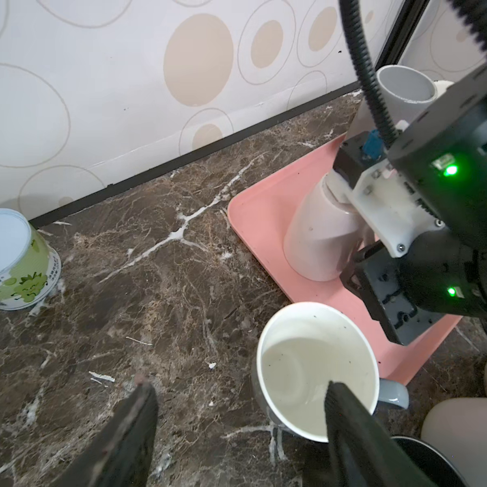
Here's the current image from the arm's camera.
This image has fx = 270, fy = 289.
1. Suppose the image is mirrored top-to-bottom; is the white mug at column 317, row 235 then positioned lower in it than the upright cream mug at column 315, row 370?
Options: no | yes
yes
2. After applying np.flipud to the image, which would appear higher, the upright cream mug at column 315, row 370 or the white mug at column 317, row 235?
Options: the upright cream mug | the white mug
the upright cream mug
